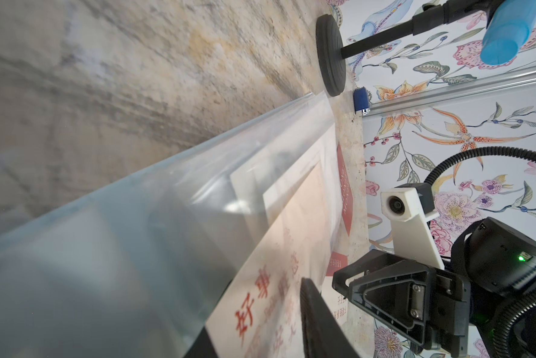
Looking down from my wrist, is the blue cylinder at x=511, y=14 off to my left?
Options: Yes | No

No

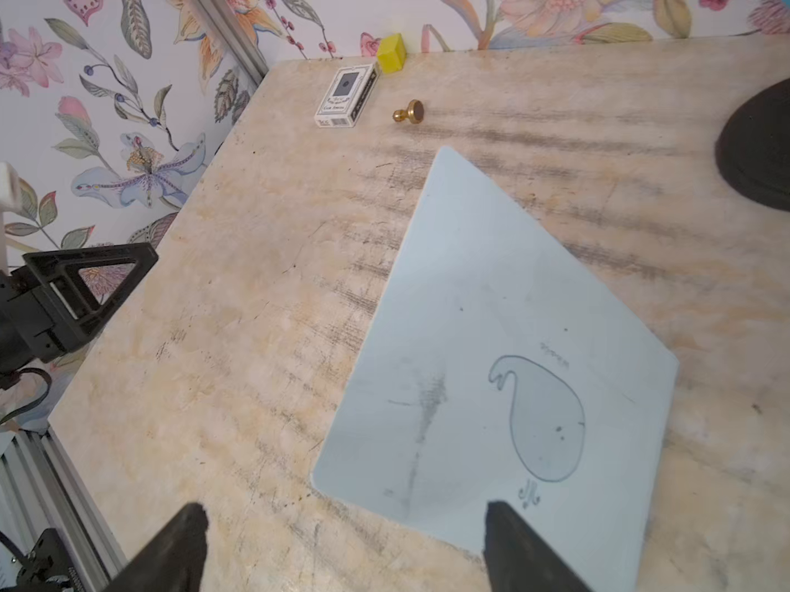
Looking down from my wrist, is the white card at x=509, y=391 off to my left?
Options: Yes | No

No

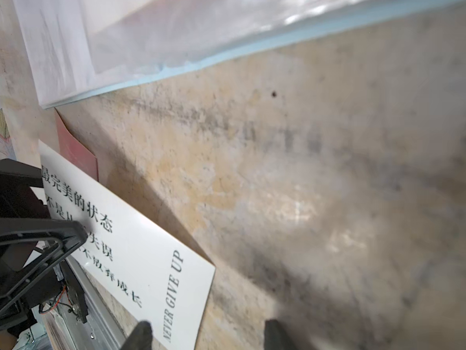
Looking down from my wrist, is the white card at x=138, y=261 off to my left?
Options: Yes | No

Yes

